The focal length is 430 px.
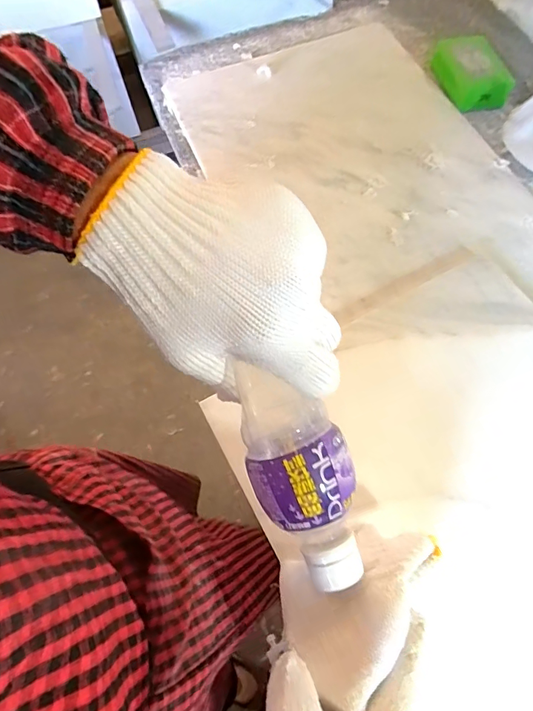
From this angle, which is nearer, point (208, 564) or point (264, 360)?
point (264, 360)

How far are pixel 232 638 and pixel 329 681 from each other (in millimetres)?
179

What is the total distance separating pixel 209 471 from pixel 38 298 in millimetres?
837

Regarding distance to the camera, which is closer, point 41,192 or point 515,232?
point 41,192

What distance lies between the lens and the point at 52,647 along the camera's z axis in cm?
15.8

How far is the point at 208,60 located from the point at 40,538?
582mm

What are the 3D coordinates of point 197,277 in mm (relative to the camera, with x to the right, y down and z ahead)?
(-30, -33, 184)

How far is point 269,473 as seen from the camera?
224 mm

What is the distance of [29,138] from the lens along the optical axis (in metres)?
0.173

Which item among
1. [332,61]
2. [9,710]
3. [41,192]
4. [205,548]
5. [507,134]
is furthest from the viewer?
[332,61]

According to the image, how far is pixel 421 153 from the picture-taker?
0.475 metres

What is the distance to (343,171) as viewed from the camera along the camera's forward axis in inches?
18.64

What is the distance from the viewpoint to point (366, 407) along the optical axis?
0.358 meters

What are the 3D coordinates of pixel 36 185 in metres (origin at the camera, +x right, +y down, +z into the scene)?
(-0.094, -0.069, 0.176)

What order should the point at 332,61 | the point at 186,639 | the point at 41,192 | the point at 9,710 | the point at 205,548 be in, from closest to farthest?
the point at 9,710
the point at 41,192
the point at 186,639
the point at 205,548
the point at 332,61

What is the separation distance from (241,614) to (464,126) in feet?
1.852

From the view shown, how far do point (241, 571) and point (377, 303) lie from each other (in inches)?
12.22

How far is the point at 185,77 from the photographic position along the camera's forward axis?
21.32 inches

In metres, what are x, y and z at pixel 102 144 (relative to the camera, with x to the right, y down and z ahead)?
(-0.070, -0.090, 0.184)

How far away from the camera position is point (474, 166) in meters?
0.466

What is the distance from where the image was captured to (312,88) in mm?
529

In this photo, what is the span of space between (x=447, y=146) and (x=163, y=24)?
110.9cm

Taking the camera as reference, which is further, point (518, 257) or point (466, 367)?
point (518, 257)
